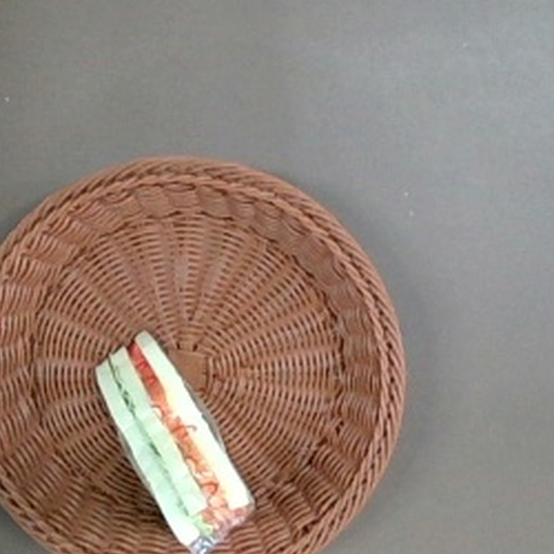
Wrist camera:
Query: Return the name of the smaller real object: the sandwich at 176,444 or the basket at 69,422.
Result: the sandwich
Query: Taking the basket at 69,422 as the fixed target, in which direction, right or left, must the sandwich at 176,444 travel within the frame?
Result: left
